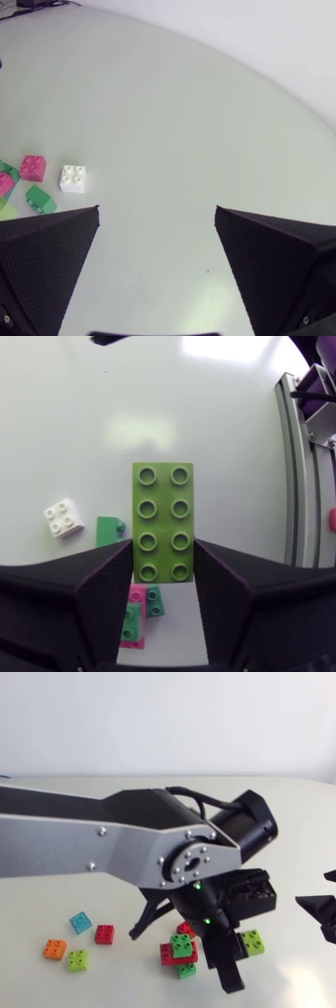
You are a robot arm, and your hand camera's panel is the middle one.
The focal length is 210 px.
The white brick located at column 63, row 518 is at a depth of 19.6 centimeters.
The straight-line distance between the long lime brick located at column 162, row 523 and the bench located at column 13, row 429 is 27.1 centimeters.
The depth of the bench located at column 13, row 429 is 22.7 centimeters.
